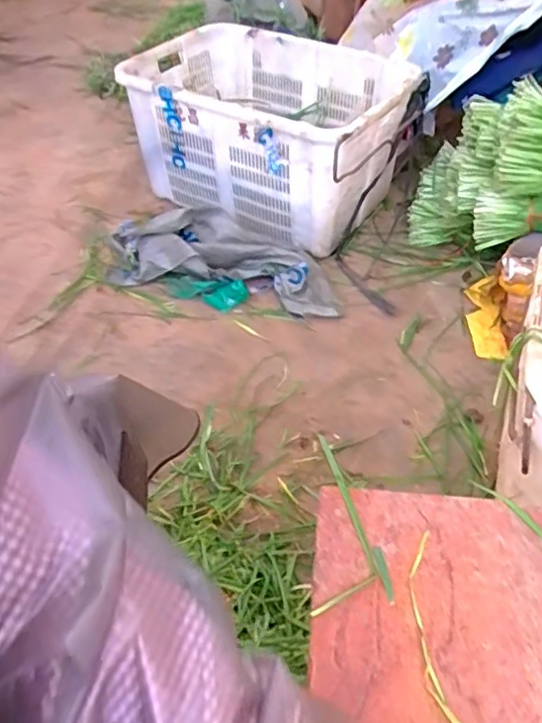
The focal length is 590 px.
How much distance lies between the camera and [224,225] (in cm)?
141.6

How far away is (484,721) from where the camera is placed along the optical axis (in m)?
0.454

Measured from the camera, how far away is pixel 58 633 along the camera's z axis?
29.0 cm

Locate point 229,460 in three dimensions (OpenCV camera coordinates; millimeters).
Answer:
(-76, 184, 1097)

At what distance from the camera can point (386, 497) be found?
0.587 meters

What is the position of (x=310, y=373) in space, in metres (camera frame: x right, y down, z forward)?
(0.086, 0.026, 1.294)

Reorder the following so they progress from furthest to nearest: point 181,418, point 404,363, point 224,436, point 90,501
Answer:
1. point 404,363
2. point 224,436
3. point 181,418
4. point 90,501

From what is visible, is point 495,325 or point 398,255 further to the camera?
point 398,255

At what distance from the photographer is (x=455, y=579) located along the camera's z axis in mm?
535

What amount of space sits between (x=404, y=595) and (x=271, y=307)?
3.099 feet

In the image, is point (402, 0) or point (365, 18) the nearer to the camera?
point (402, 0)

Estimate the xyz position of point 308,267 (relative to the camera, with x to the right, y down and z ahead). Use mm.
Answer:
(89, -226, 1405)

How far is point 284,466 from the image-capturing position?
42.85 inches

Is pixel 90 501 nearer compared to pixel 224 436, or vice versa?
pixel 90 501

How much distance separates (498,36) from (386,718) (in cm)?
159.0

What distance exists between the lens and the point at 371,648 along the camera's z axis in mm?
492

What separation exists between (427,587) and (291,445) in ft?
2.001

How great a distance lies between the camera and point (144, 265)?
140.8 cm

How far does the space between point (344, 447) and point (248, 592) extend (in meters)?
0.385

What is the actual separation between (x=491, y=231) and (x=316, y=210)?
0.414 m

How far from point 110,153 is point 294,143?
0.732 m

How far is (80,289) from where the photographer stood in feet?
4.751

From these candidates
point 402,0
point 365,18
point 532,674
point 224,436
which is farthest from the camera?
point 365,18
